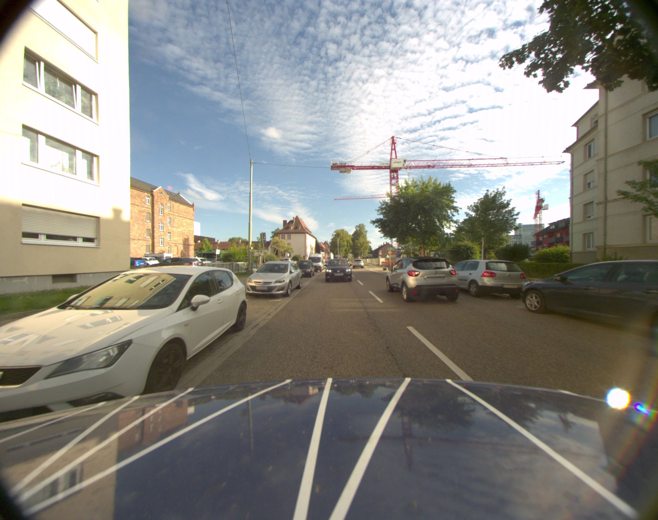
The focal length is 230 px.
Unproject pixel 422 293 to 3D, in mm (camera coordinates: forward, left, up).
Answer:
(6485, -2590, -864)

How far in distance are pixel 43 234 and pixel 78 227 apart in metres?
1.17

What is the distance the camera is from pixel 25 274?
808 cm

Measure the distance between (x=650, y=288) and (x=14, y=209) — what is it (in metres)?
16.8

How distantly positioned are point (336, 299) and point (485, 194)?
1338 cm

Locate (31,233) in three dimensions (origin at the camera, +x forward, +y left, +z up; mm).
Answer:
(8338, 10766, 1032)

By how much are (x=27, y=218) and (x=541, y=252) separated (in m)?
43.8

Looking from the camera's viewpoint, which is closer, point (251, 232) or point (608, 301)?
point (608, 301)

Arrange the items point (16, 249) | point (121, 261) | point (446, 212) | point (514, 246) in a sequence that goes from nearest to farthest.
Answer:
1. point (16, 249)
2. point (121, 261)
3. point (514, 246)
4. point (446, 212)

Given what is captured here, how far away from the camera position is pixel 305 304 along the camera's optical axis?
855 cm

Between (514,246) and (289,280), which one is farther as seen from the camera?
(514,246)

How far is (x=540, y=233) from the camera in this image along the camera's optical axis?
243 feet

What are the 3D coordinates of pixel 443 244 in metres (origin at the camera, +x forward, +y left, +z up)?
(26.17, -12.82, 2.06)

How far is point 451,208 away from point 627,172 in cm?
1264

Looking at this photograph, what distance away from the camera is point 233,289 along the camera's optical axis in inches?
198

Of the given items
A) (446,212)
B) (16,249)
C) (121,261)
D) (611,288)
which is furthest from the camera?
(446,212)

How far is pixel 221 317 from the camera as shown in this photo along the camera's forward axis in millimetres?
4102

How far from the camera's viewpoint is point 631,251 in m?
14.3

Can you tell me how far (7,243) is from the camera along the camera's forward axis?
7644 millimetres

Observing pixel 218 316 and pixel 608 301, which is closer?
pixel 218 316

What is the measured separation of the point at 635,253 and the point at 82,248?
97.4 feet

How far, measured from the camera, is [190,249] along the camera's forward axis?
67473mm

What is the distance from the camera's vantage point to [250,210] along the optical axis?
807 inches
